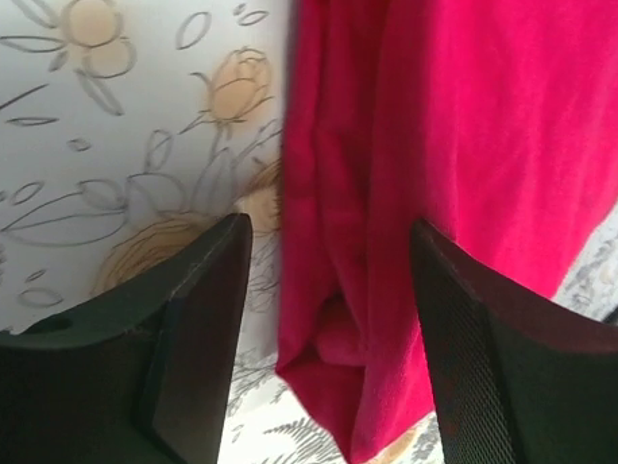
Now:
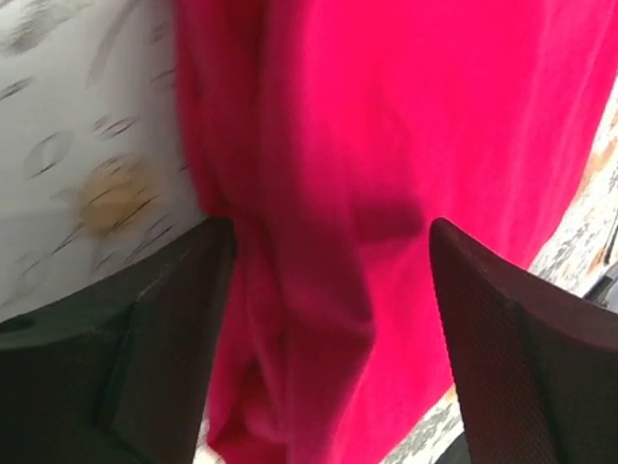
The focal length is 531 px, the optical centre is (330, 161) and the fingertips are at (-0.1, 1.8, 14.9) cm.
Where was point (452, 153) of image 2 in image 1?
[541, 87]
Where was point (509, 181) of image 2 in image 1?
[588, 133]
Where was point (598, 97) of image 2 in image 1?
out of view
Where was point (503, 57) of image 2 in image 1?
[596, 0]
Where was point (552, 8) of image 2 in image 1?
out of view
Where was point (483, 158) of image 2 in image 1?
[567, 100]
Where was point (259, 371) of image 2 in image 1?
[340, 292]
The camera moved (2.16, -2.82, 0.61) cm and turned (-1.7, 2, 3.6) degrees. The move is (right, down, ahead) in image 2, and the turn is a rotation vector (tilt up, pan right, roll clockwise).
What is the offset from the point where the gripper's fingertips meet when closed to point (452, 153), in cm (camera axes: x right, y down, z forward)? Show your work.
Same point in image 1: (541, 87)
Lens distortion: small
With the camera's turn undone = (541, 87) rotated by (1.7, -2, -3.6) degrees = (515, 59)
Parallax in y = 59 - 153 = -94 px
Pixels from centre = 59 - 161 = -102 px
Depth = (focal length * move down - pixels from centre * move ahead) / parallax = (531 * (-2.82) - (-102) * 0.61) / (-94) = (-1497.42 - (-62.22)) / (-94) = -1435.2 / (-94) = 15.3 cm
Right of the camera = (x - centre x) * depth / focal length = (452 - 330) * 15.3 / 531 = 3.5 cm
Down from the camera = (y - centre y) * depth / focal length = (153 - 161) * 15.3 / 531 = -0.2 cm
Offset = (right, down, depth) - fingertips = (3.5, -0.2, 15.3) - (-0.1, 1.8, 14.9) = (3.6, -2.0, 0.4) cm
Would closing now pinch that exact spot? no
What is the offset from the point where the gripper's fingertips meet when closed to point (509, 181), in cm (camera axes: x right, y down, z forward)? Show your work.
Same point in image 1: (588, 133)
Lens distortion: small
With the camera's turn undone = (588, 133) rotated by (1.7, -2, -3.6) degrees = (563, 102)
Parallax in y = 102 - 181 = -79 px
Pixels from centre = 102 - 161 = -59 px
Depth = (focal length * move down - pixels from centre * move ahead) / parallax = (531 * (-2.82) - (-59) * 0.61) / (-79) = (-1497.42 - (-35.99)) / (-79) = -1461.43 / (-79) = 18.5 cm
Right of the camera = (x - centre x) * depth / focal length = (509 - 330) * 18.5 / 531 = 6.2 cm
Down from the camera = (y - centre y) * depth / focal length = (181 - 161) * 18.5 / 531 = 0.7 cm
Offset = (right, down, depth) - fingertips = (6.2, 0.7, 18.5) - (-0.1, 1.8, 14.9) = (6.3, -1.1, 3.6) cm
Would closing now pinch that exact spot? no
